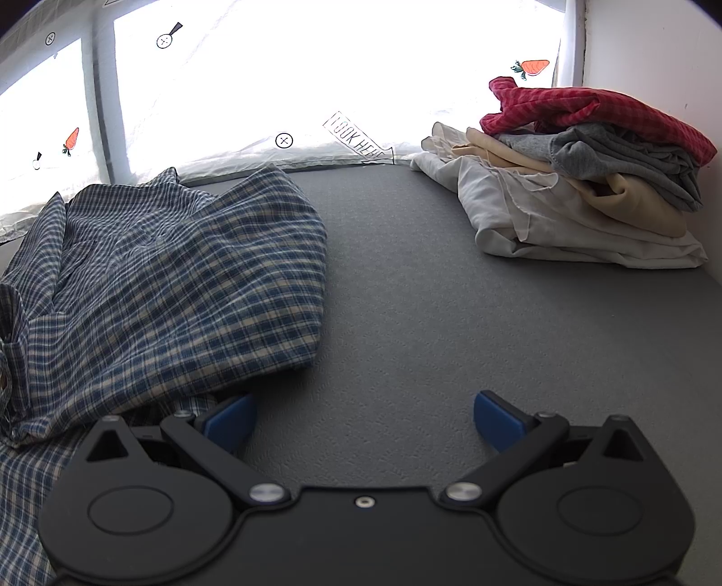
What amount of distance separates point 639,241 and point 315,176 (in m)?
0.443

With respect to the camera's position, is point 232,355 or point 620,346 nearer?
point 232,355

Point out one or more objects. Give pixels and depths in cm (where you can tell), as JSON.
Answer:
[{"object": "curtain", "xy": [293, 68], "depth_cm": 42.0}, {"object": "white wall", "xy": [654, 54]}]

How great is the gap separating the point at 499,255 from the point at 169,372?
0.259 m

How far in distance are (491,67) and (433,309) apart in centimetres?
48.3

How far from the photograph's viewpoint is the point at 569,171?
0.216 meters

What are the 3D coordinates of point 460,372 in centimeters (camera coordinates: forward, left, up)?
(17.2, -4.9, -3.2)

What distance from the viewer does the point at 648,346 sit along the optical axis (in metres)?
0.180

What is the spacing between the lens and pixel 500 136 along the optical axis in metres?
0.324

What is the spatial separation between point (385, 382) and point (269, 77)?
512mm

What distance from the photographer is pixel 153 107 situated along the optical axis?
401 mm

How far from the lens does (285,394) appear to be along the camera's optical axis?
0.525ft

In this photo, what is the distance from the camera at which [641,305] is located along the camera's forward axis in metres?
0.220

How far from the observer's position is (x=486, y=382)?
0.165 metres

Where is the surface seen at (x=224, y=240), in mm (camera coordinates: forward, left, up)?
(192, 89, 44)

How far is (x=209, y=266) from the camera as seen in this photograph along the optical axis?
6.96 inches

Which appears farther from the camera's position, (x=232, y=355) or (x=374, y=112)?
(x=374, y=112)

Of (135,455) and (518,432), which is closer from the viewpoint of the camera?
(135,455)
